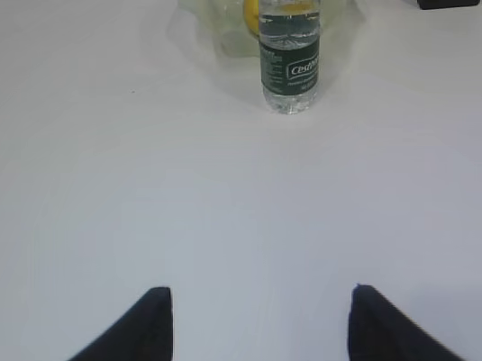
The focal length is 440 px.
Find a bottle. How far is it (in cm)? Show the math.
Location: (288, 22)
Edges: (260, 57), (318, 57)
Span in pixels = 318 - 260 = 58 px
Real span: about 5.8 cm
Depth = focal length * real span / span in pixels = 440 * 5.8 / 58 = 44.0 cm
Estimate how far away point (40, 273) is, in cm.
39.7
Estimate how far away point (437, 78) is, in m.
0.51
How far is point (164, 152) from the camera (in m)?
0.47
